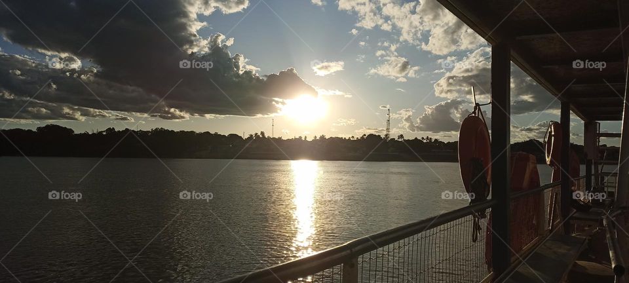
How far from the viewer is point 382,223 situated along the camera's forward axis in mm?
33344

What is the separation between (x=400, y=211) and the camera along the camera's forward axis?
41.1 meters

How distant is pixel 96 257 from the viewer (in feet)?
78.7

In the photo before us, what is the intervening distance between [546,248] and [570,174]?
15.1 feet

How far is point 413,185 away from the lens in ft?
252

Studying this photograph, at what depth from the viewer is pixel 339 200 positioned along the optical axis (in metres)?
53.6

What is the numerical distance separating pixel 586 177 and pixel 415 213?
28769 millimetres

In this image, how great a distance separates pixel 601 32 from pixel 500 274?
3.04m

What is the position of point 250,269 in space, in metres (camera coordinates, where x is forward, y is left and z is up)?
(20.45, 3.02, -6.05)

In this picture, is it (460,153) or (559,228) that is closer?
(460,153)

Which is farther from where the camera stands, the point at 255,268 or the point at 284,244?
the point at 284,244

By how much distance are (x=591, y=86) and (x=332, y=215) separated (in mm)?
32695

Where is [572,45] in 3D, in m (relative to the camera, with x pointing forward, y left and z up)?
(5.70, -3.40, 1.26)

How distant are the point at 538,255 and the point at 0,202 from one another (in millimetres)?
57093

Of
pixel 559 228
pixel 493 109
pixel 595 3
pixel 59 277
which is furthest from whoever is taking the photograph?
pixel 59 277

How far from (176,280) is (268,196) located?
122 feet

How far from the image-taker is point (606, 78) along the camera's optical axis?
751 cm

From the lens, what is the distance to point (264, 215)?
3878 cm

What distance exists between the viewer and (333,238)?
29.0m

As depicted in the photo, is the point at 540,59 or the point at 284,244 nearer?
the point at 540,59

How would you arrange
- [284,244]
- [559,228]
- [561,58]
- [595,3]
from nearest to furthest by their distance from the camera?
[595,3]
[561,58]
[559,228]
[284,244]

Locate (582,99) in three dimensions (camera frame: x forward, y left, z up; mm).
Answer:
(9531, -5910, 931)

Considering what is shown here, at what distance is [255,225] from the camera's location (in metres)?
33.5
